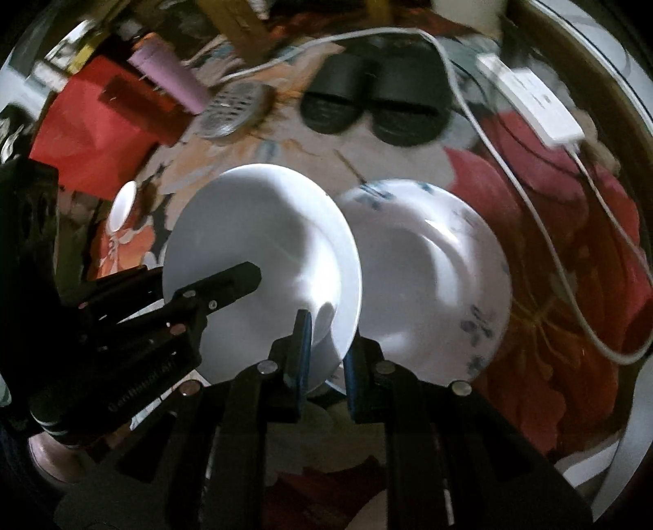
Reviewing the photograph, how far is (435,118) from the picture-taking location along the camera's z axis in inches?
9.45

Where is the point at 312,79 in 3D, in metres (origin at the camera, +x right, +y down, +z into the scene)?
(-0.014, -0.258, 0.292)

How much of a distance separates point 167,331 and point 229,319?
0.07m

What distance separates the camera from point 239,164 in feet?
1.14

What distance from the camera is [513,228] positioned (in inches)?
8.23

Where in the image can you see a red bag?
[85,138]

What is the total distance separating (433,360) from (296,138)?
0.32 m

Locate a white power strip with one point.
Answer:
[530,106]

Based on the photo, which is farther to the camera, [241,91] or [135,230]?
[135,230]

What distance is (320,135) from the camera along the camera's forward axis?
0.31m

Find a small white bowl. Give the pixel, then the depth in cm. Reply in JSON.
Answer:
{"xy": [122, 206], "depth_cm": 41.6}

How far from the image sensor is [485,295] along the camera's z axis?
174 millimetres

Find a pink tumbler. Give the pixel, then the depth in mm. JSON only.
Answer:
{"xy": [171, 77], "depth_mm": 320}

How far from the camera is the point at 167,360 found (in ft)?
0.25

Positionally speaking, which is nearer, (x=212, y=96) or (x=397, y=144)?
(x=397, y=144)

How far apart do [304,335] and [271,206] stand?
7.3 cm

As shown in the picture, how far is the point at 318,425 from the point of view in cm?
23.1

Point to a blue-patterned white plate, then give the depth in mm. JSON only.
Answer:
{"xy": [432, 281], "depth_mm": 212}

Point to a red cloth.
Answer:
(571, 244)

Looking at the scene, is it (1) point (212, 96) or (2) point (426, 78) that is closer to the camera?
(2) point (426, 78)

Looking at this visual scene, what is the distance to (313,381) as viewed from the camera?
0.10m

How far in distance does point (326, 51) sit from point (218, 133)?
0.859ft

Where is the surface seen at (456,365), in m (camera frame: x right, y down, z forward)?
(0.107, 0.085, 0.166)
